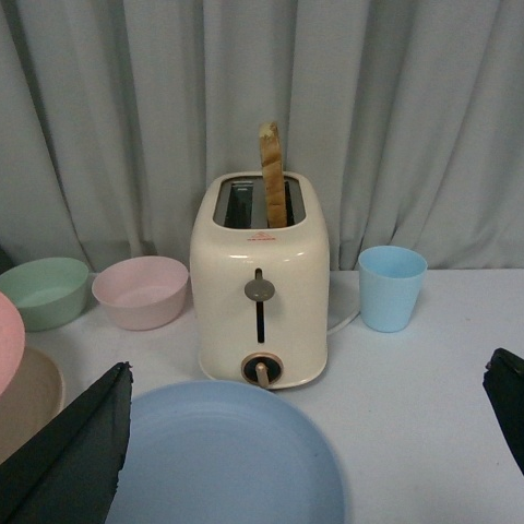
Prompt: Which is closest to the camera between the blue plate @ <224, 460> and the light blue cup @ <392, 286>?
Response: blue plate

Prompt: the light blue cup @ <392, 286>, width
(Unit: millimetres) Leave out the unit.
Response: 66

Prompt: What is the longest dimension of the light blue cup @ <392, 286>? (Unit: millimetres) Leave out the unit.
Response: 102

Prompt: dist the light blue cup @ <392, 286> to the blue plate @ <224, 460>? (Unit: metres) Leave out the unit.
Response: 0.246

